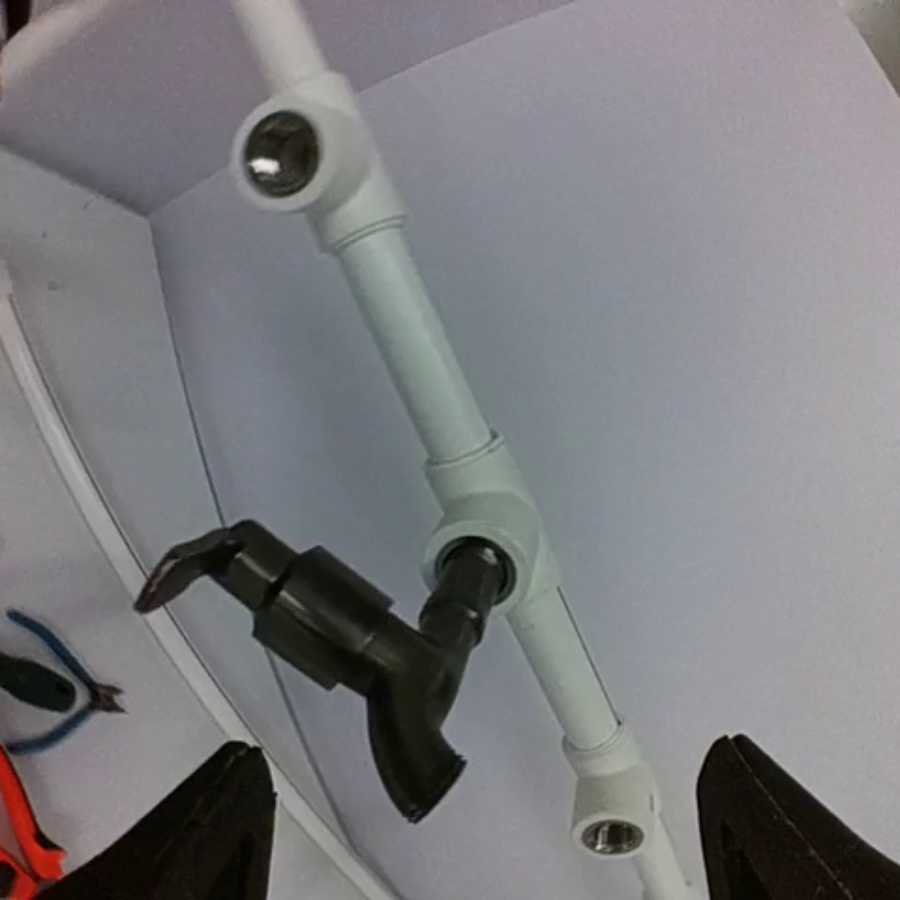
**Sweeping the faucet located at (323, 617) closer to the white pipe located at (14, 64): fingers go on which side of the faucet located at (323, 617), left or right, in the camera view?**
right

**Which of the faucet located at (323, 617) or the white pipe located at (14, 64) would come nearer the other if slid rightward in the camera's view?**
the white pipe

